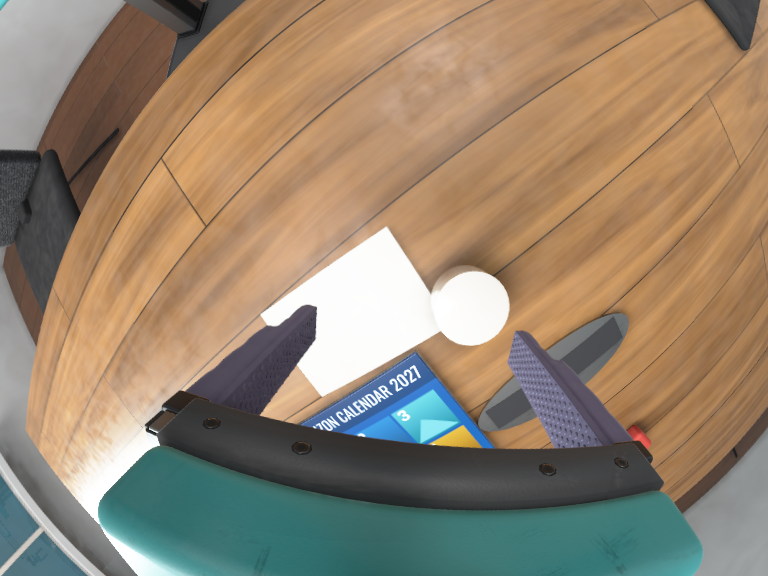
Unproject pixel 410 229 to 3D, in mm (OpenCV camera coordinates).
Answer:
(30, -67, 366)

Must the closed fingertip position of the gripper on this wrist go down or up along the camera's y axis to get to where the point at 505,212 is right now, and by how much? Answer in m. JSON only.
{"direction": "up", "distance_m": 0.118}

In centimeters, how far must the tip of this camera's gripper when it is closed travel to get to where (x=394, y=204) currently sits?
20.1

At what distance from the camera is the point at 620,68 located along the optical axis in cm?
28.5

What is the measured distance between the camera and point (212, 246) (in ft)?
1.286

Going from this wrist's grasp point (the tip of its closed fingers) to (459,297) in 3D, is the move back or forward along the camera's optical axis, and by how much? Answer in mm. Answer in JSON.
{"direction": "forward", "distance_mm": 120}

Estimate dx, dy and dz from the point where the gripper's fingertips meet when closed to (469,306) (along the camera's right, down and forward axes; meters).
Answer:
(0.068, -0.012, 0.121)

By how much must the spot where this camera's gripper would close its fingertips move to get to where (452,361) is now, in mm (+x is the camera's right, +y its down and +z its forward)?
(67, 62, 193)

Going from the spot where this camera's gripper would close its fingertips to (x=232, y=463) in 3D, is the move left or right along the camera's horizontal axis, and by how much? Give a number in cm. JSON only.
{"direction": "left", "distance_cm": 5.2}

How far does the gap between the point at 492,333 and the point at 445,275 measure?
8.2 cm

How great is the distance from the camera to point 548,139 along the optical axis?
325mm

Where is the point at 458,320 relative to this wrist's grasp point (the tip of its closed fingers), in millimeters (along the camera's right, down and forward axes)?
(57, 3, 125)

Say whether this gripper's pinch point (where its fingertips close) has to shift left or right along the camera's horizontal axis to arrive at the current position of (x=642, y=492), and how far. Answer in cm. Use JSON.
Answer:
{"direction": "right", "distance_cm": 4.5}

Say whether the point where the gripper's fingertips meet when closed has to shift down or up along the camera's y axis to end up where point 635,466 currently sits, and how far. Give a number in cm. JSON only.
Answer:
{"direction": "down", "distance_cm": 1.7}

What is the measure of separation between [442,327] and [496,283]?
0.238ft

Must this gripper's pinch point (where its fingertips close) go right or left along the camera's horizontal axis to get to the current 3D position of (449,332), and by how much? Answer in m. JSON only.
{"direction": "right", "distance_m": 0.049}

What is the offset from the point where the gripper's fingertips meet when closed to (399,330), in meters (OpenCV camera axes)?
(-0.001, 0.021, 0.186)

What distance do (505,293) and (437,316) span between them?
76 mm

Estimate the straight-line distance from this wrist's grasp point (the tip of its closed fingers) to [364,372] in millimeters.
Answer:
222

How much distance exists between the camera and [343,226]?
0.372 m
